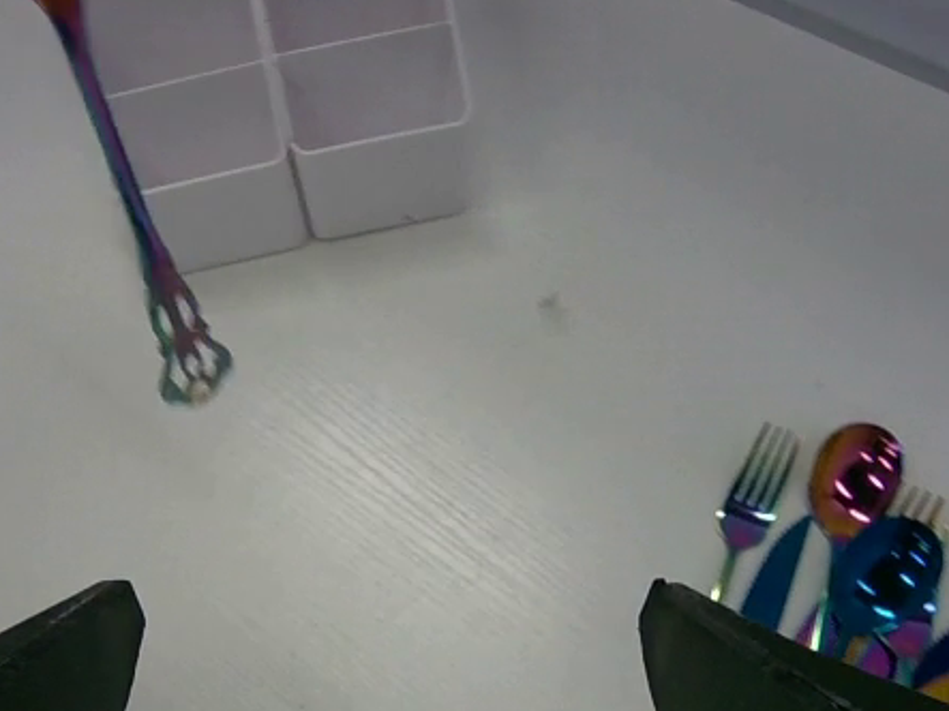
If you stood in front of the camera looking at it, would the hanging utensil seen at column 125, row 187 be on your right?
yes
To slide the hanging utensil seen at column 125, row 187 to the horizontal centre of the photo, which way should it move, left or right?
right
